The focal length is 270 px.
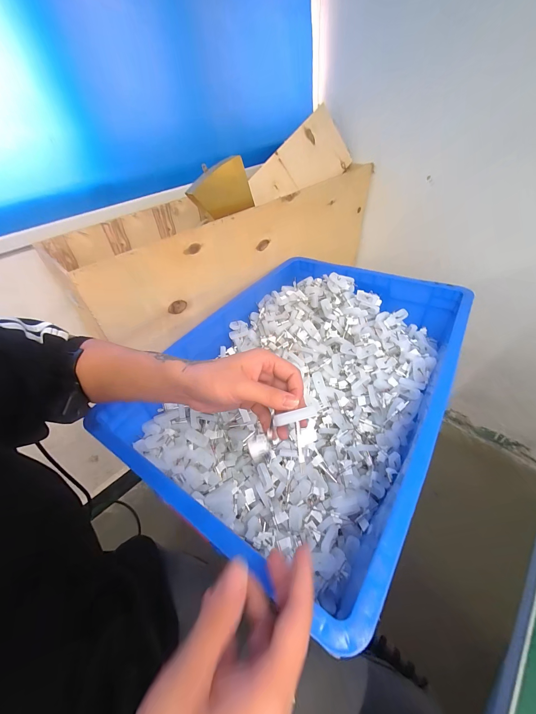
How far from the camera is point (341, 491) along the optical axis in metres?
0.45

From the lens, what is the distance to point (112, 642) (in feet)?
0.90

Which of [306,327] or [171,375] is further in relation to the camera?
[306,327]

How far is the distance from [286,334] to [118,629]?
0.48 metres

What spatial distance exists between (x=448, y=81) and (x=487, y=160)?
255 millimetres

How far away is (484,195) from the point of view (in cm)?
80.7

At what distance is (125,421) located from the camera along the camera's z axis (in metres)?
0.43

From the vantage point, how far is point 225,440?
51.7cm

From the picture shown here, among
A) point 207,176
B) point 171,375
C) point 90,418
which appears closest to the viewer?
point 171,375

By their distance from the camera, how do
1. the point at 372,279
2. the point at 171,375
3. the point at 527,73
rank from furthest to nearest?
1. the point at 527,73
2. the point at 372,279
3. the point at 171,375

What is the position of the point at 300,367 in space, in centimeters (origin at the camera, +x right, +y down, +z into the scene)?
(6.7, 2.2, 56.6)

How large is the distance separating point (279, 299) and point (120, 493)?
866mm

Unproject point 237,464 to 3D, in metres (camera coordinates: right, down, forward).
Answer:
(-0.055, 0.195, 0.498)

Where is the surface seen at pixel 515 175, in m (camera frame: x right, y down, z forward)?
(0.677, -0.498, 0.750)

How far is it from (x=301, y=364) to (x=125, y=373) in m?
0.34

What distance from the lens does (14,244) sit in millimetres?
484

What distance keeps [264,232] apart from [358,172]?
369 millimetres

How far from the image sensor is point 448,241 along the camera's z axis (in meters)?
0.88

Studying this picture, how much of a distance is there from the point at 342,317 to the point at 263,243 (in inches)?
9.75

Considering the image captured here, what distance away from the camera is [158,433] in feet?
1.50

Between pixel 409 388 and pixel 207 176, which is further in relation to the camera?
pixel 207 176

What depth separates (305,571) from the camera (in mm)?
186
